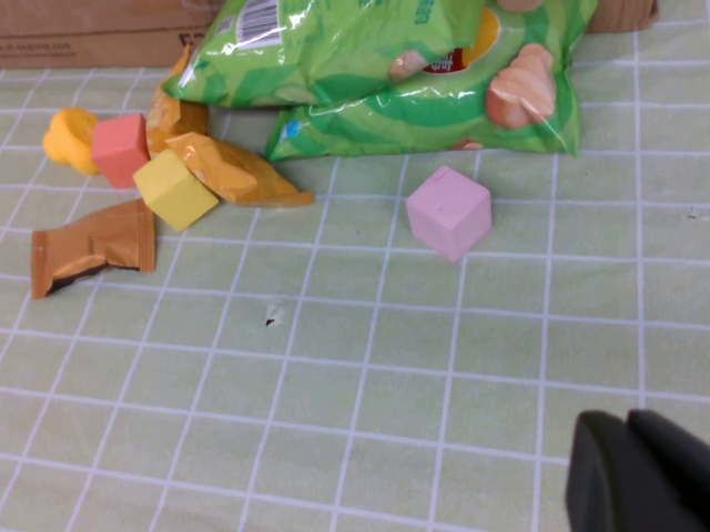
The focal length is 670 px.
The point at 112,185 and the point at 576,103: which is further from the camera?
1: the point at 576,103
2: the point at 112,185
-> 2: the point at 112,185
What's the distance to the point at 100,196 from the camera position?
1: 103.4 cm
2: 23.6 cm
3: 49.4 cm
-> 3: 49.4 cm
depth of the point at 670,374
1: 16.1 cm
2: 155.1 cm
3: 72.8 cm
4: 34.2 cm
-> 4: 34.2 cm
From the point at 576,103, how far is the point at 595,315?
1: 13.1 cm
2: 6.1 cm
3: 28.0 cm
-> 1: 13.1 cm
What's farther from the viewpoint: the point at 595,315 or the point at 91,344?
1: the point at 91,344
2: the point at 595,315
-> 1: the point at 91,344
the depth at the point at 85,238?
1: 100.8 cm
2: 44.6 cm
3: 67.0 cm
-> 2: 44.6 cm
distance the point at 91,344 and the point at 670,374
1: 3.5 cm
2: 15.8 cm
3: 7.5 cm
4: 33.5 cm
-> 4: 33.5 cm
